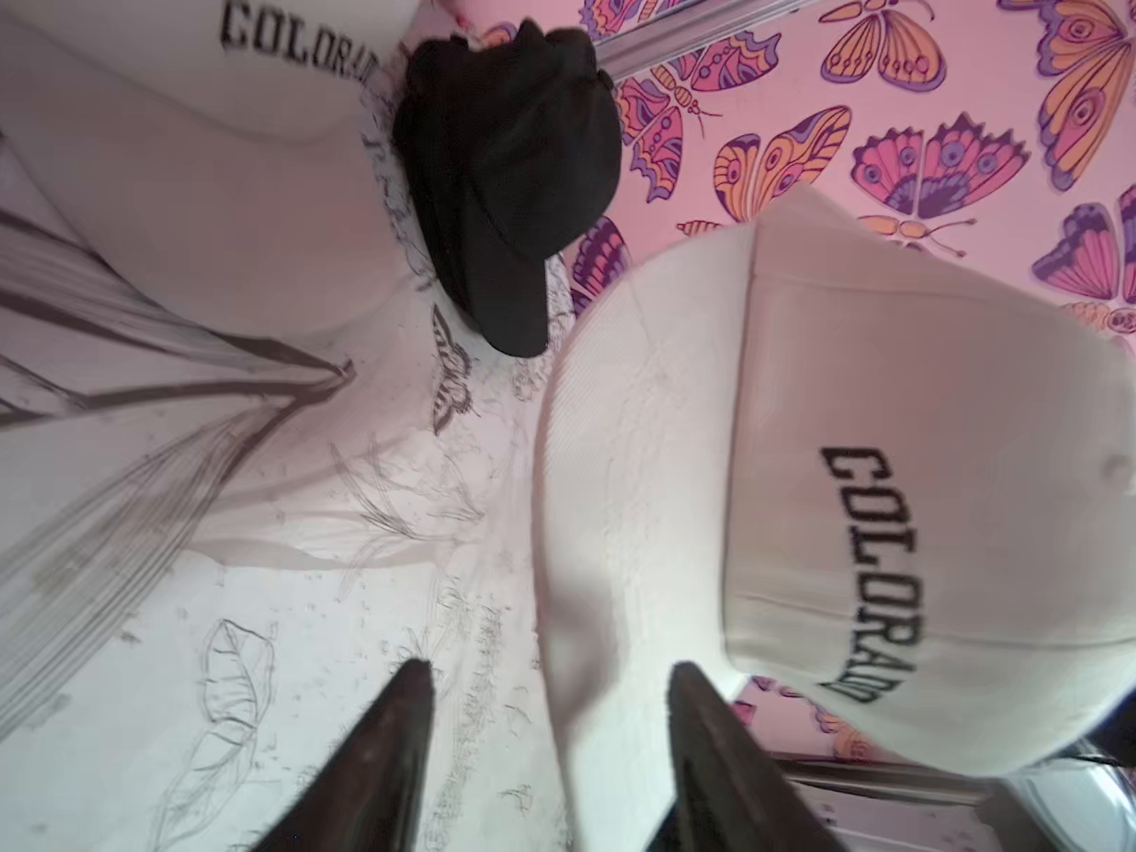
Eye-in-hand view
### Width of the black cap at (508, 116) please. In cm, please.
15.2 centimeters

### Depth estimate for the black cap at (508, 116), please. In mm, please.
296 millimeters

